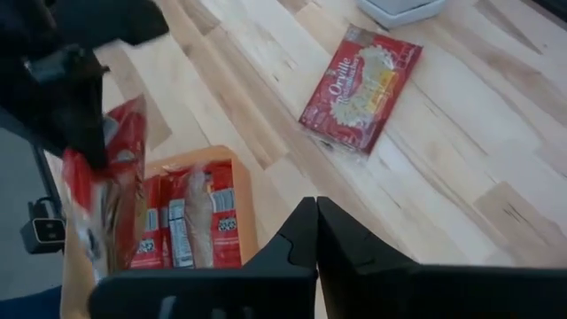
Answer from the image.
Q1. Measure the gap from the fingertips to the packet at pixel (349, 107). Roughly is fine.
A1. 29 cm

